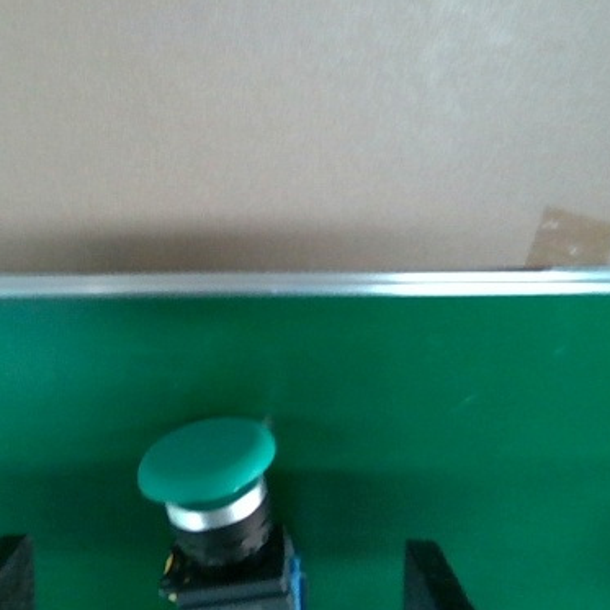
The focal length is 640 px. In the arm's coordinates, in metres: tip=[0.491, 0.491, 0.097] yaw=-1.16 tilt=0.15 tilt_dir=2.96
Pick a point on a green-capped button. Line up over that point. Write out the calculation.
Green-capped button: pixel (201, 463)
Where the gripper would land: (232, 521)
Offset right in the picture ~ -0.009 m
Offset up in the picture ~ 0.015 m
Picture right, in the arm's axes = (cos(yaw), sin(yaw)) = (cos(-1.16), sin(-1.16)) = (0.399, -0.917)
Picture up, in the arm's axes = (-sin(yaw), cos(yaw)) = (0.917, 0.399)
Move = offset right * picture right + offset up * picture up = -0.009 * (0.399, -0.917) + 0.015 * (0.917, 0.399) = (0.010, 0.014) m
Target = tip + move = (0.491, 0.491) + (0.010, 0.014) = (0.501, 0.505) m
Length of the move = sqrt(0.010**2 + 0.014**2) = 0.017 m
Lined up before the move (within 0.02 m)? 0.017 < 0.02, so yes
